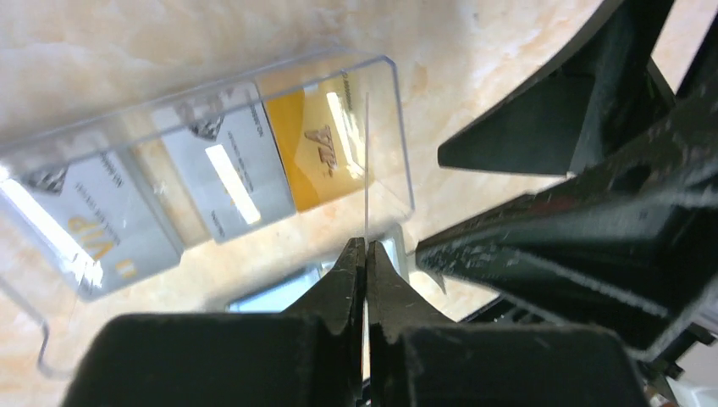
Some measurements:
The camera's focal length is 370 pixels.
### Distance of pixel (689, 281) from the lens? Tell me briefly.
From the lens, pixel (689, 281) is about 9.6 cm away.

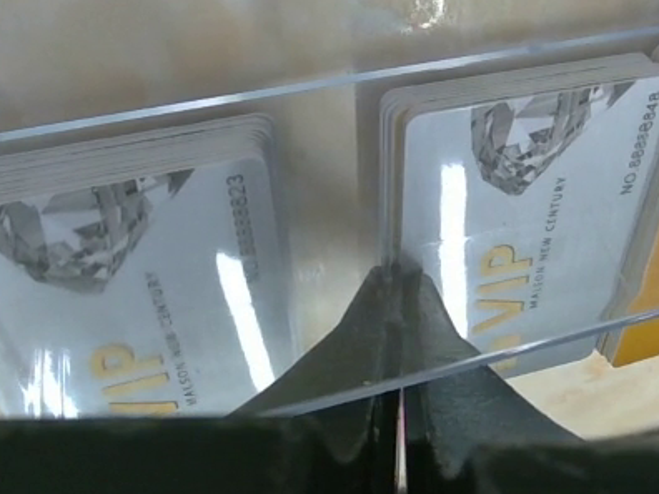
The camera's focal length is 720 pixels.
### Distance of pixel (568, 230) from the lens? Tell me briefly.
From the lens, pixel (568, 230) is about 14.5 cm away.

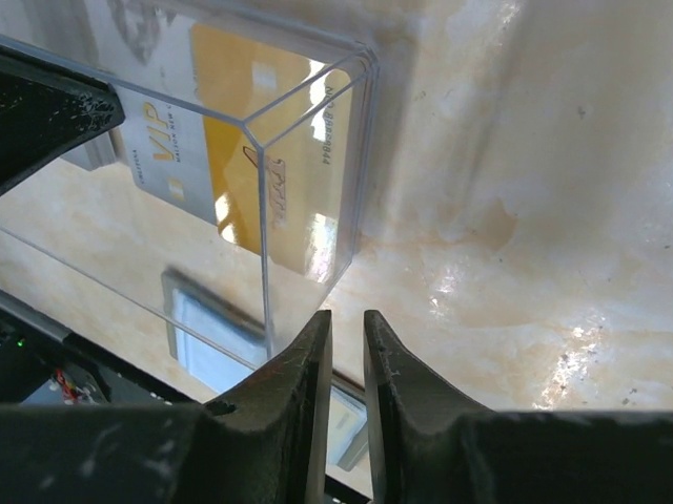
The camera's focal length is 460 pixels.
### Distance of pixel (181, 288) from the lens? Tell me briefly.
From the lens, pixel (181, 288) is about 27.6 cm away.

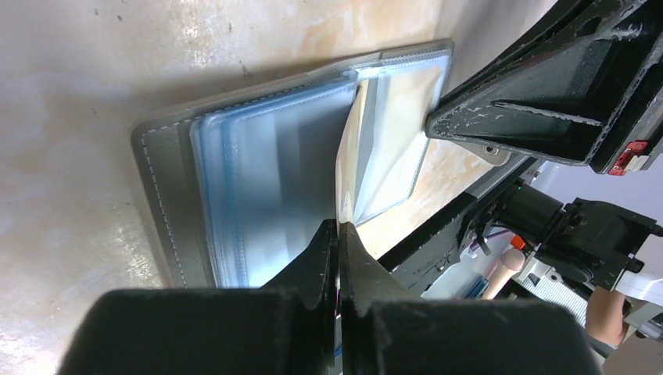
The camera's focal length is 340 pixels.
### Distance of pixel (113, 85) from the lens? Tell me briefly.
From the lens, pixel (113, 85) is about 8.2 cm away.

